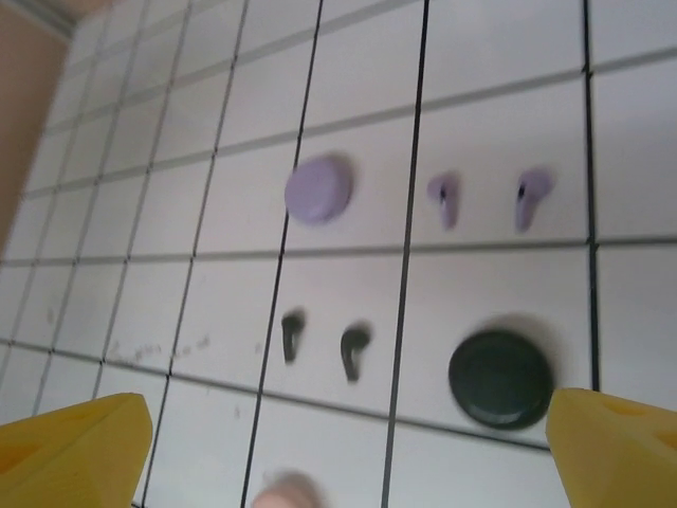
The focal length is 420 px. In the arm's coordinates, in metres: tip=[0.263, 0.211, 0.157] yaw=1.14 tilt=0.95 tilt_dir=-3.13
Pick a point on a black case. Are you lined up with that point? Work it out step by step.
Black case: at (500, 378)
Going straight down, the gripper lands at: (488, 413)
Offset right in the picture ≈ 0.008 m
Offset up in the picture ≈ 0.016 m
Picture right, in the arm's axes = (cos(yaw), sin(yaw)) = (cos(1.14), sin(1.14)) = (0.418, 0.909)
Picture up, in the arm's axes = (-sin(yaw), cos(yaw)) = (-0.909, 0.418)
Move = offset right · picture right + offset up · picture up = 0.008 · (0.418, 0.909) + 0.016 · (-0.909, 0.418) = (-0.011, 0.014) m
Target = tip + move = (0.263, 0.211) + (-0.011, 0.014) = (0.252, 0.225) m
Distance to move = √((-0.011)² + 0.014²) = 0.018 m
Lined up (within 0.02 m)? 0.018 < 0.02, so yes
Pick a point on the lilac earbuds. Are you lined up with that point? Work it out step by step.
Lilac earbuds: at (444, 199)
Going straight down, the gripper lands at: (488, 413)
Offset right in the picture ≈ -0.012 m
Offset up in the picture ≈ 0.121 m
Picture right, in the arm's axes = (cos(yaw), sin(yaw)) = (cos(1.14), sin(1.14)) = (0.418, 0.909)
Picture up, in the arm's axes = (-sin(yaw), cos(yaw)) = (-0.909, 0.418)
Move = offset right · picture right + offset up · picture up = -0.012 · (0.418, 0.909) + 0.121 · (-0.909, 0.418) = (-0.115, 0.040) m
Target = tip + move = (0.263, 0.211) + (-0.115, 0.040) = (0.148, 0.251) m
Distance to move = √((-0.115)² + 0.040²) = 0.122 m
Lined up (within 0.02 m)? 0.122 ≥ 0.02, so no
